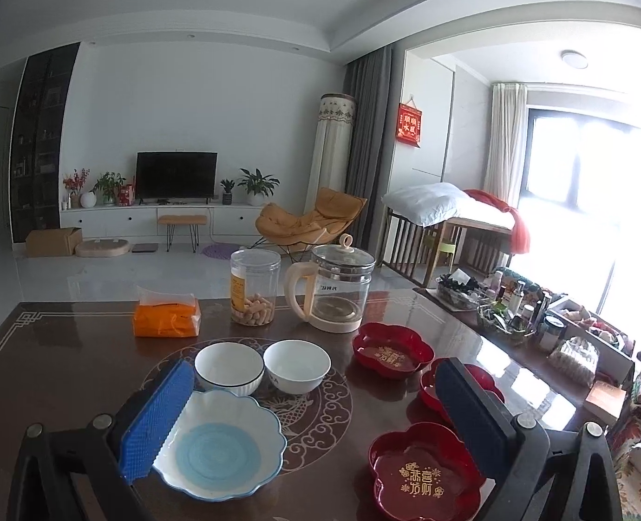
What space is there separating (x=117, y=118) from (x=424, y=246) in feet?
11.20

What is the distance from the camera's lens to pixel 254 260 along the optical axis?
628 mm

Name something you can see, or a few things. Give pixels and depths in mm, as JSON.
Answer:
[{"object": "scalloped blue bowl", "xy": [220, 446], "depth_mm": 311}, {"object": "dark patterned table", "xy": [76, 353], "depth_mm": 397}]

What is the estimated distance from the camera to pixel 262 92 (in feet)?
8.90

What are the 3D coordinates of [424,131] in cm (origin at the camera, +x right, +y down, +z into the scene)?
(107.6, -135.0, 261.8)

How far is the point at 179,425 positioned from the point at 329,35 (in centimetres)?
357.3

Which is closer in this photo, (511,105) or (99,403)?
(99,403)

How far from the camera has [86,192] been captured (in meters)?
2.22

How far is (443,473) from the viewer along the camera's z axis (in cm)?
29.2

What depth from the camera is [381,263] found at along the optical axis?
282.8 cm

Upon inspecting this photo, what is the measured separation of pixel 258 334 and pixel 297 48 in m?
3.19

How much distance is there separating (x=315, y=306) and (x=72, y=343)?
57.9cm

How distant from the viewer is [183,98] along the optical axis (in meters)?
2.41

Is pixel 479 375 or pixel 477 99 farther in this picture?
pixel 477 99

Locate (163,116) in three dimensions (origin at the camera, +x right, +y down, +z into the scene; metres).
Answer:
(-1.619, -1.532, 2.389)

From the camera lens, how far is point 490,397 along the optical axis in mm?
76

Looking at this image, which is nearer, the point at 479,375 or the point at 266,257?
the point at 479,375

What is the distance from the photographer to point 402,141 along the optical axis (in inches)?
99.37
